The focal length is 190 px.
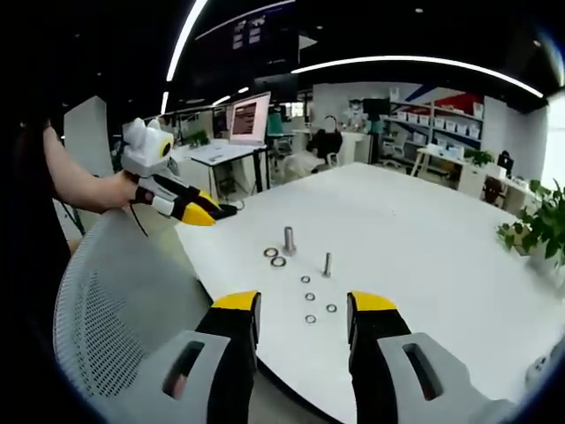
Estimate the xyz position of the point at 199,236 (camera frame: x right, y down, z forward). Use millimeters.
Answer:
(-283, 73, 486)

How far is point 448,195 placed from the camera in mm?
726

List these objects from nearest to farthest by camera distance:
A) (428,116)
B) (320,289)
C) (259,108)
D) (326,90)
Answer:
(320,289)
(259,108)
(428,116)
(326,90)

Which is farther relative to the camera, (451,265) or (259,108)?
(259,108)

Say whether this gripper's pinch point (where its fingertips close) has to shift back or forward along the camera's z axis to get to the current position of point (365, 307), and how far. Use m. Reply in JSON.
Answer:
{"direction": "back", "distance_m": 0.045}

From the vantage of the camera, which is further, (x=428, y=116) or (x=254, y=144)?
(x=428, y=116)

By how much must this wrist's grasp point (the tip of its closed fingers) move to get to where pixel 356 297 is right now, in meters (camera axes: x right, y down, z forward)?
(0.022, -0.007, -0.034)

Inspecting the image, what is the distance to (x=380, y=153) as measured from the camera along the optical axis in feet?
13.508

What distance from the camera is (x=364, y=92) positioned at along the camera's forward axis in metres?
4.433

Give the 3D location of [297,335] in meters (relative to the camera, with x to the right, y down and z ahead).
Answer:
(0.002, 0.193, 0.244)

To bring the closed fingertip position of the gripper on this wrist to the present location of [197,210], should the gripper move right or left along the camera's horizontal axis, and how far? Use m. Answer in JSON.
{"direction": "left", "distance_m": 0.147}

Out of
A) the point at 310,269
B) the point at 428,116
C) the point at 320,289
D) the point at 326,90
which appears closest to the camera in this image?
the point at 320,289

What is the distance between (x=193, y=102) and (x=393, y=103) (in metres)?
5.668

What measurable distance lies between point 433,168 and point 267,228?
4.842 metres

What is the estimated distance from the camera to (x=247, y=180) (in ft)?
6.651

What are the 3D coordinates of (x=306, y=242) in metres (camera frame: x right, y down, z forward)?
(0.025, 0.078, 0.462)

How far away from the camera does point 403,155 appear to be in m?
3.941

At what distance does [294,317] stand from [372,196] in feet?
1.911

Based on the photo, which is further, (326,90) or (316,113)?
(316,113)

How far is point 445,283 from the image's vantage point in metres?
0.292

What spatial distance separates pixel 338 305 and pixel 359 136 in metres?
4.003

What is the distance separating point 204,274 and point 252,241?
0.503 ft

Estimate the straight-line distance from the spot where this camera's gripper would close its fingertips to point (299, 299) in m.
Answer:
0.208

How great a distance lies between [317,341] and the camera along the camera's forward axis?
23.2 cm

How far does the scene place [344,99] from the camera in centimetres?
478.2

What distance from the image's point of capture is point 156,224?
73.95 inches

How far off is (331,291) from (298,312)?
0.243ft
